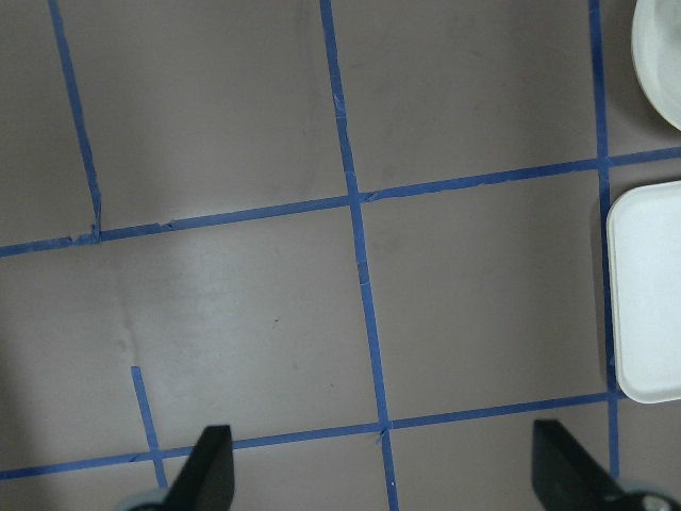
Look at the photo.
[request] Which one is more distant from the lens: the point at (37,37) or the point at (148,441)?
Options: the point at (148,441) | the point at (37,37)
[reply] the point at (148,441)
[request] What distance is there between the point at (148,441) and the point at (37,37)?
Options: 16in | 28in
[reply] 16in
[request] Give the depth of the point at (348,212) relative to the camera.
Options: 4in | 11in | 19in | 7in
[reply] 19in
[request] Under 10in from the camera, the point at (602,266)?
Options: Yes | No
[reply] No
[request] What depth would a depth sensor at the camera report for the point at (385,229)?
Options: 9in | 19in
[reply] 19in
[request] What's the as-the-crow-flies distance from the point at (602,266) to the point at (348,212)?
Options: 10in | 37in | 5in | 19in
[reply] 10in
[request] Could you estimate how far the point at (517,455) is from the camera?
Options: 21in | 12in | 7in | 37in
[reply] 21in
